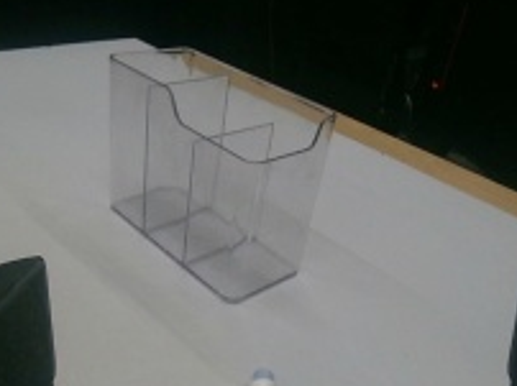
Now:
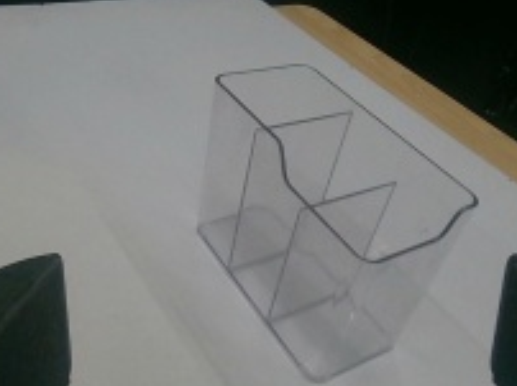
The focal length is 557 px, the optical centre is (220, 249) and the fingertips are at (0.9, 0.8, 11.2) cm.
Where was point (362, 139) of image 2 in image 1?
[241, 97]
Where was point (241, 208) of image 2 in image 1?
[147, 186]
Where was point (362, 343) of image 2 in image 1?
[268, 271]
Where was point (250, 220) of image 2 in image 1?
[157, 197]
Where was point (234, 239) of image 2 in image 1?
[144, 209]
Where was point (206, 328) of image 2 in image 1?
[128, 278]
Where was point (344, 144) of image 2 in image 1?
[228, 102]
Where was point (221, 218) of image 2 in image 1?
[130, 196]
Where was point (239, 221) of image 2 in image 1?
[146, 198]
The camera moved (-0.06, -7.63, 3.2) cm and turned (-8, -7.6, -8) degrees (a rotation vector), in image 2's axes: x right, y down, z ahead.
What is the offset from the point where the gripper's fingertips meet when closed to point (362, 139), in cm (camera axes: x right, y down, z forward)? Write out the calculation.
Same point in image 1: (241, 97)
Lens distortion: small
Without the rotation = (241, 97) rotated by (8, 7.6, 8) degrees = (347, 16)
Disparity in y = 16 - 139 = -123 px
Pixels from centre = 16 - 249 = -233 px
Depth = (focal length * move down - pixels from centre * move ahead) / disparity = (557 * (-7.63) - (-233) * 3.2) / (-123) = (-4249.91 - (-745.6)) / (-123) = -3504.31 / (-123) = 28.5 cm
Right of the camera = (x - centre x) * depth / focal length = (362 - 220) * 28.5 / 557 = 7.3 cm
Down from the camera = (y - centre y) * depth / focal length = (139 - 249) * 28.5 / 557 = -5.6 cm
Offset = (right, down, depth) - fingertips = (7.3, -5.6, 28.5) - (0.9, 0.8, 11.2) = (6.4, -6.4, 17.3) cm
Would the fingertips close on that exact spot? no
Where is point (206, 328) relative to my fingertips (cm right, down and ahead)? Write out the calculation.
Same point in image 1: (128, 278)
Lens distortion: small
Without the rotation = (128, 278) rotated by (8, 7.6, 8) degrees = (205, 192)
Disparity in y = 192 - 328 = -136 px
Pixels from centre = 192 - 249 = -57 px
Depth = (focal length * move down - pixels from centre * move ahead) / disparity = (557 * (-7.63) - (-57) * 3.2) / (-136) = (-4249.91 - (-182.4)) / (-136) = -4067.51 / (-136) = 29.9 cm
Right of the camera = (x - centre x) * depth / focal length = (206 - 220) * 29.9 / 557 = -0.8 cm
Down from the camera = (y - centre y) * depth / focal length = (328 - 249) * 29.9 / 557 = 4.2 cm
Offset = (right, down, depth) - fingertips = (-0.8, 4.2, 29.9) - (0.9, 0.8, 11.2) = (-1.7, 3.4, 18.7) cm
Would the fingertips close on that exact spot? no
